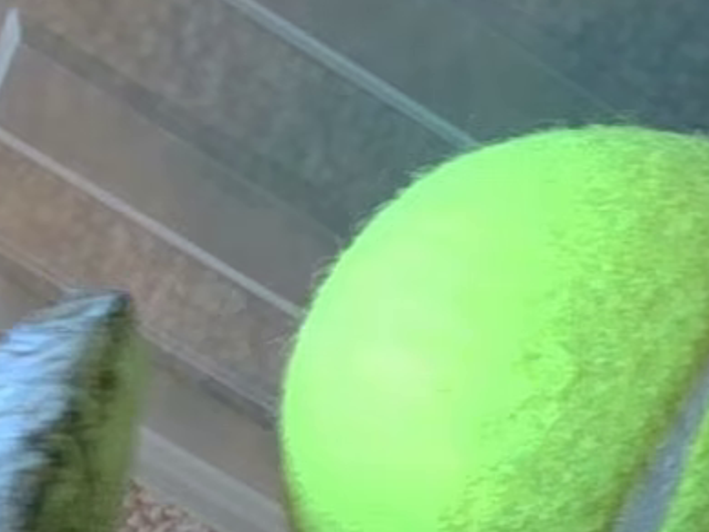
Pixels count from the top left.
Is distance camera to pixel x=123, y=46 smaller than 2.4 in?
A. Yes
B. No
B. No
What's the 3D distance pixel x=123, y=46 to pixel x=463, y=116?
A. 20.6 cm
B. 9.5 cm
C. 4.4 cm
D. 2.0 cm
C. 4.4 cm
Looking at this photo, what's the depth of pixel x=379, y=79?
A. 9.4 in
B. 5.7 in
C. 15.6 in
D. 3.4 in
B. 5.7 in
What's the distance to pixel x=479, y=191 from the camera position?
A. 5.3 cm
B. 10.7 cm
B. 10.7 cm
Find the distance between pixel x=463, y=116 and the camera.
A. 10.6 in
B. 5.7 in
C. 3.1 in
B. 5.7 in
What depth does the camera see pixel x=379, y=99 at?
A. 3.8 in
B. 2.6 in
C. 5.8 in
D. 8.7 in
C. 5.8 in
